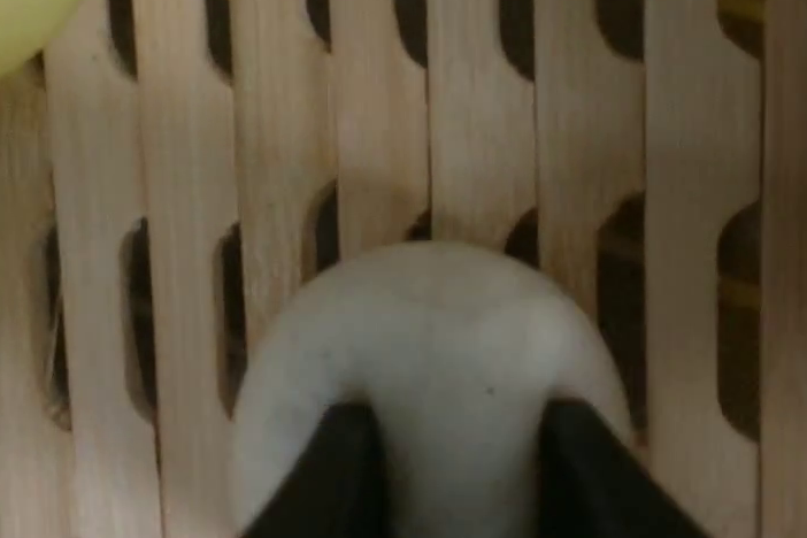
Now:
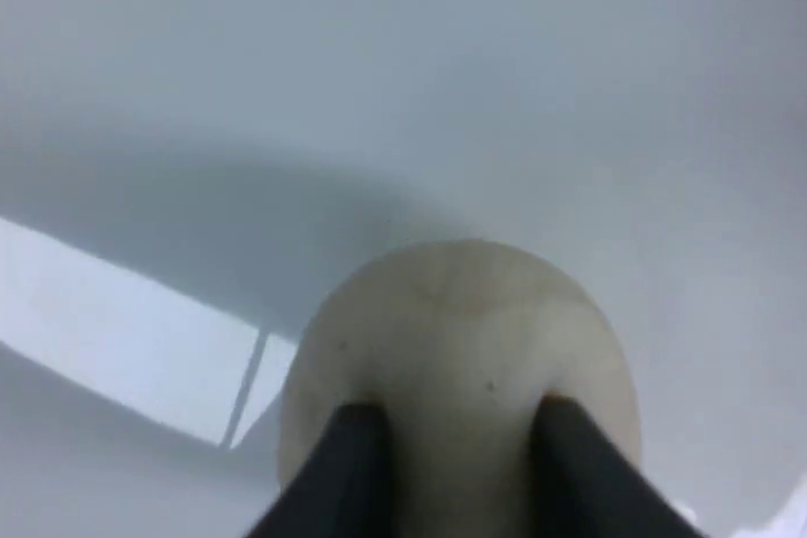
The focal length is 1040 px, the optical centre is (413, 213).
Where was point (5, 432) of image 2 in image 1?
out of view
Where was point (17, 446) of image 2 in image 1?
out of view
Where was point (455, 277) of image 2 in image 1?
moved
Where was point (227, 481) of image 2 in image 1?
out of view
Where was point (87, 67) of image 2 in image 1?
out of view
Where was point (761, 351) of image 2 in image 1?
out of view
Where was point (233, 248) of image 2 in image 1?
out of view
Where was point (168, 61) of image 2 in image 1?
out of view
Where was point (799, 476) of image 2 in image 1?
out of view
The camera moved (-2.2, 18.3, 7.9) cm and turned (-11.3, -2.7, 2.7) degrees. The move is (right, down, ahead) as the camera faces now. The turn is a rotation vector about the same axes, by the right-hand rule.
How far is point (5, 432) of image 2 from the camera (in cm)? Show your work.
Match in image 1: out of view, so can't triangulate
Estimated depth ≈ 19.2 cm
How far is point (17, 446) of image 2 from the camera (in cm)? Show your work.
Match in image 1: out of view, so can't triangulate
Estimated depth ≈ 19.2 cm
